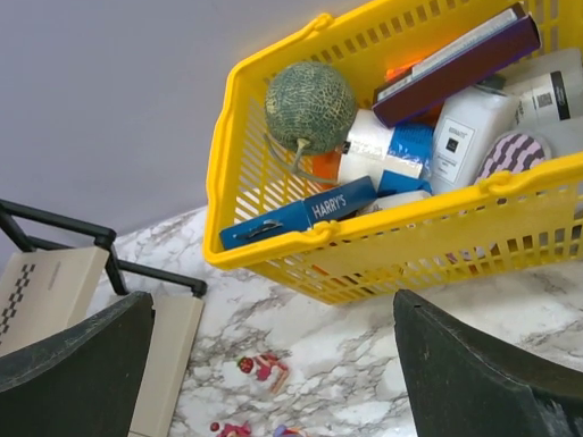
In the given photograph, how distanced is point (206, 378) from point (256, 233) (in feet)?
1.18

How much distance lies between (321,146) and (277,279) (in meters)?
0.18

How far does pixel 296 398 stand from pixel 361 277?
20.3cm

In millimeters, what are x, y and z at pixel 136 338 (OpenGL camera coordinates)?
(-46, -36, -130)

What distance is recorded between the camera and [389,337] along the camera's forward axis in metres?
0.58

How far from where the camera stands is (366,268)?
1.673 ft

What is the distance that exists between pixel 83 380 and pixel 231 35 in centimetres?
58.3

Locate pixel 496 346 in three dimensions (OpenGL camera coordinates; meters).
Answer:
(0.042, -0.027, -0.091)

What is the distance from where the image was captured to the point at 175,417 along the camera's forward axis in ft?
2.27

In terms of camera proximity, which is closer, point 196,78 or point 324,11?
point 324,11

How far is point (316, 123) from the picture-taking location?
555mm

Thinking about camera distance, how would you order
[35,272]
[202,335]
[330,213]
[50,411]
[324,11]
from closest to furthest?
[50,411], [330,213], [324,11], [35,272], [202,335]

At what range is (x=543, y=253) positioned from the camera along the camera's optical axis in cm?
48.9

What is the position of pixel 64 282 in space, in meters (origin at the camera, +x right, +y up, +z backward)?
(-0.319, -0.089, -0.617)

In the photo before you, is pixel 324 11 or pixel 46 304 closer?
pixel 324 11

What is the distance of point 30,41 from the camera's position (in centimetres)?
62.1

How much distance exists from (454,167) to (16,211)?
1.944ft

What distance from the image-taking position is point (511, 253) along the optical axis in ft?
1.58

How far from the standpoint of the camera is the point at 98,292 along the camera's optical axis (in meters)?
0.96

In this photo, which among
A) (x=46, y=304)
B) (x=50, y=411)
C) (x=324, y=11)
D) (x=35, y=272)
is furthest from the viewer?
(x=35, y=272)

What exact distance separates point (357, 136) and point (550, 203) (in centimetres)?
25.7

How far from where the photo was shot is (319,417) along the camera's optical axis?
57.3 cm

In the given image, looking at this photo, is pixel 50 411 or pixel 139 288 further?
pixel 139 288
